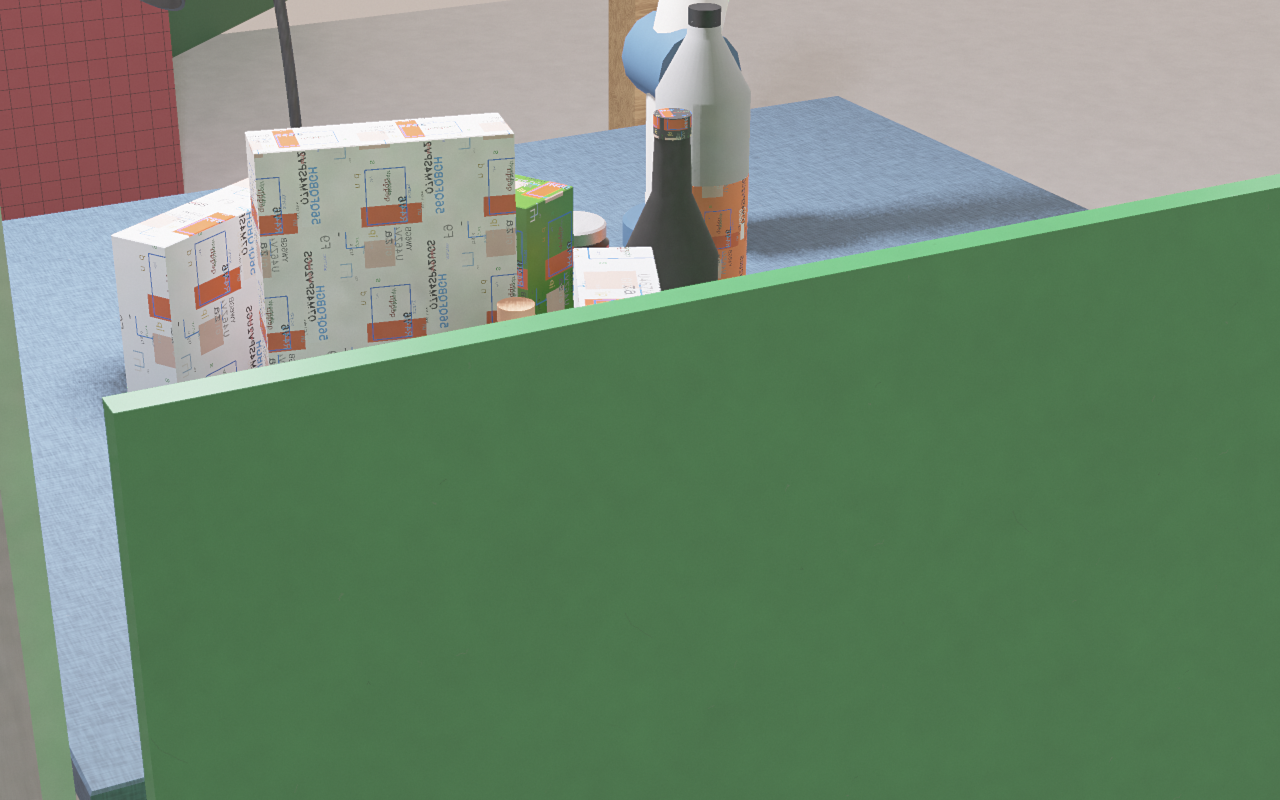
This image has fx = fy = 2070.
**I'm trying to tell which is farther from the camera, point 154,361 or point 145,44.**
point 145,44

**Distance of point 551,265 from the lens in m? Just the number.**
1.78

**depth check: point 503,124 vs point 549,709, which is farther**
point 503,124

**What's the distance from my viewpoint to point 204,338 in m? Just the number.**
1.71

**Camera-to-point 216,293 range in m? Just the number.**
1.71

